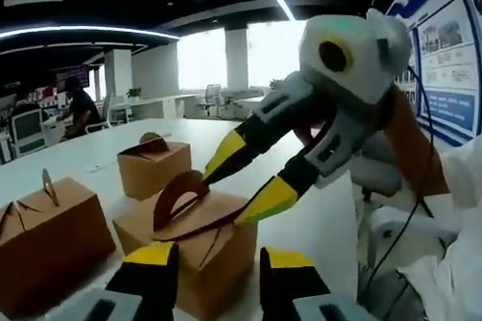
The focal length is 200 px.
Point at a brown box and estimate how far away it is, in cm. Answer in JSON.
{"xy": [151, 163], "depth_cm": 28.8}
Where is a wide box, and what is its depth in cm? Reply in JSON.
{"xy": [216, 258], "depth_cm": 12.2}
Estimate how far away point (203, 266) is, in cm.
11.1
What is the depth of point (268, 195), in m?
0.132
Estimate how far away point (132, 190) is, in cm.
33.1
